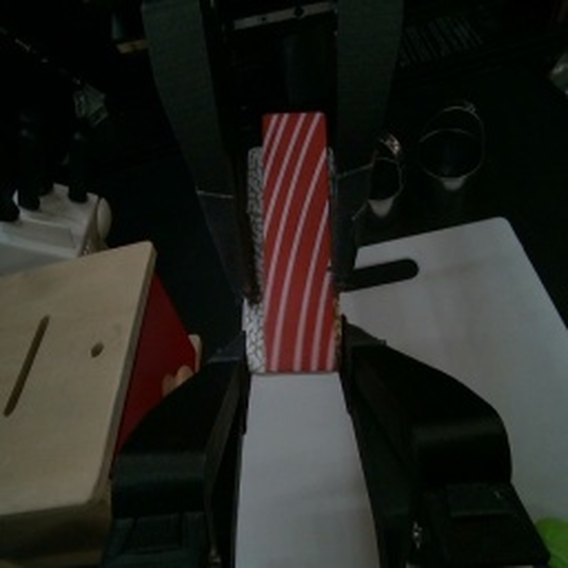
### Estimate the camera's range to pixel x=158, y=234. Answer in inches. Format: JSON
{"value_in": 15.6}

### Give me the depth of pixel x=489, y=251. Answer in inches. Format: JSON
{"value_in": 11.7}

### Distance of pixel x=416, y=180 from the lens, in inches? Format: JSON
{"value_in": 14.1}

